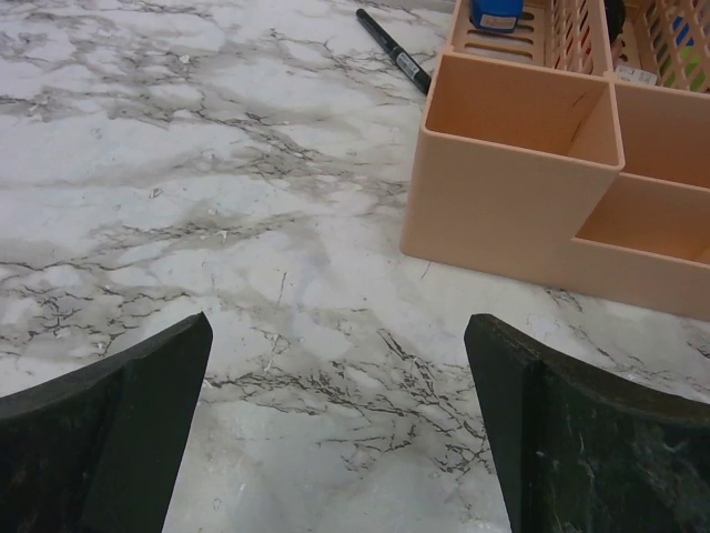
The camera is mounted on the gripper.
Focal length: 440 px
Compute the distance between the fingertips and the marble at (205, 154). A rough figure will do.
approximately 8 inches

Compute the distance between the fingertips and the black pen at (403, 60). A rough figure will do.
approximately 11 inches

